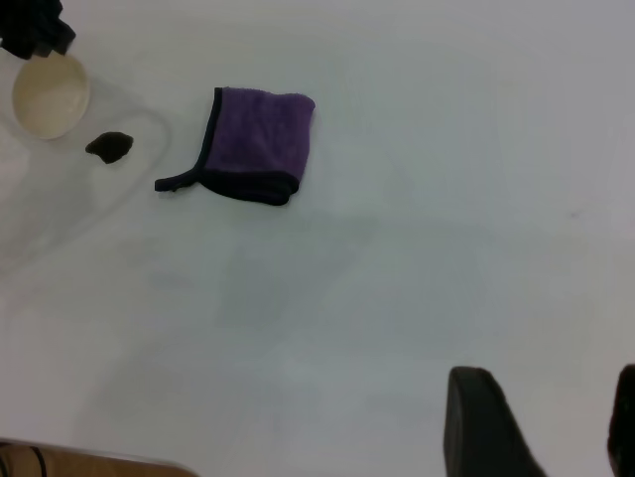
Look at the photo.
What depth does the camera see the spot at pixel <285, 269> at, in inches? 20.8 inches
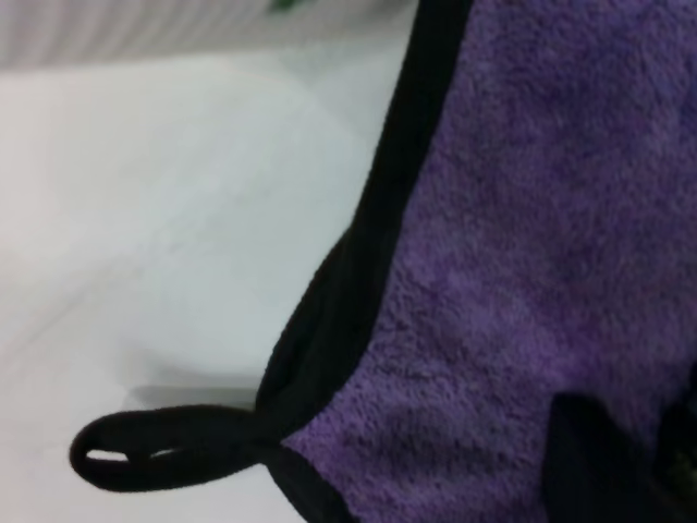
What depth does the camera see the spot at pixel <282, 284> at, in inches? 5.5 inches
